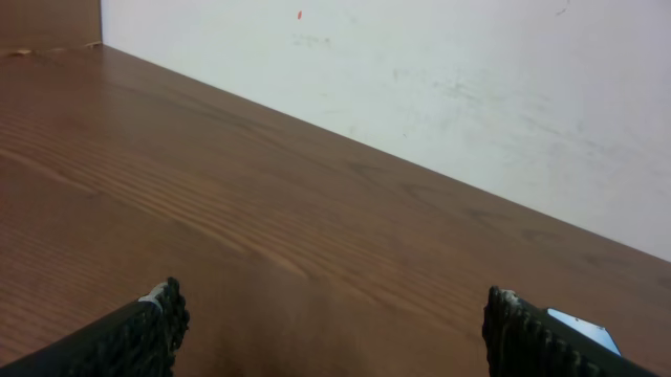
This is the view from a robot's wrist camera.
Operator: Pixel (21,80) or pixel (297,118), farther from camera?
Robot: Pixel (297,118).
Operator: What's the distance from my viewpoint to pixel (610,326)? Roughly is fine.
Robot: 41 cm.
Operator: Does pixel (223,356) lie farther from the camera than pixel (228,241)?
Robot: Nope.
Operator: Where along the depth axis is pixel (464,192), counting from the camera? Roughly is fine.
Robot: 59 cm.
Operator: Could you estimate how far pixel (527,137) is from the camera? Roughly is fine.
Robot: 57 cm.
